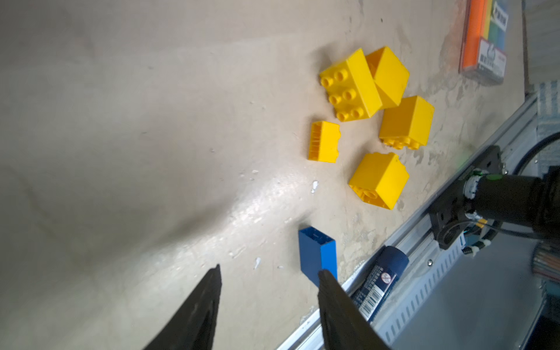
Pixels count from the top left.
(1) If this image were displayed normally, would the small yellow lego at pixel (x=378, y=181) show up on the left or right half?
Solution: right
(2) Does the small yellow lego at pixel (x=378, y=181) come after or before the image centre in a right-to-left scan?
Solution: before
